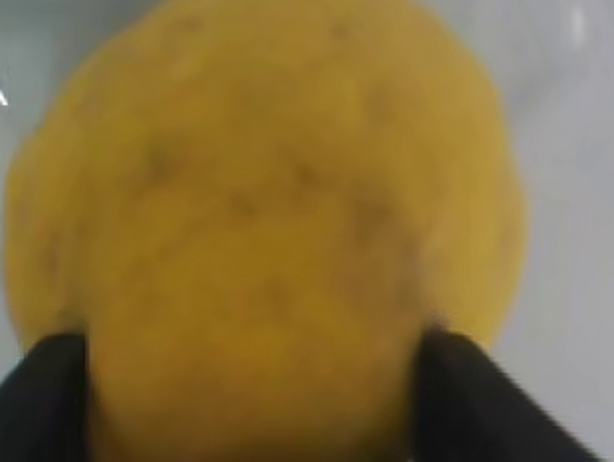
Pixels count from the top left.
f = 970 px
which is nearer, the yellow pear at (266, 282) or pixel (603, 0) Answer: yellow pear at (266, 282)
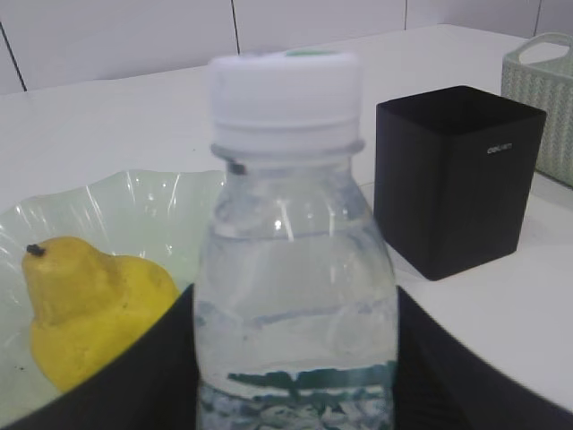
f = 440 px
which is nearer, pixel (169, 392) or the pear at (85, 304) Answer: pixel (169, 392)
